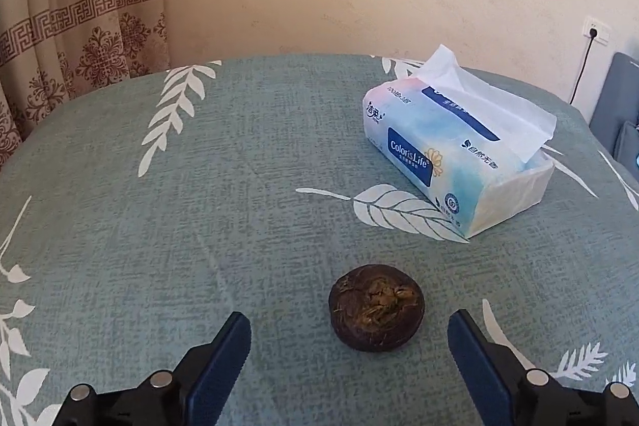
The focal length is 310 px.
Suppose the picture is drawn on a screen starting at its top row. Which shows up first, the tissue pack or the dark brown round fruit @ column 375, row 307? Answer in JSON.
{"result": "the tissue pack"}

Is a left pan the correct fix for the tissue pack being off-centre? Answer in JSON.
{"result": "no"}

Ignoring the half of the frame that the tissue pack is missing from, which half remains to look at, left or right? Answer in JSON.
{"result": "right"}

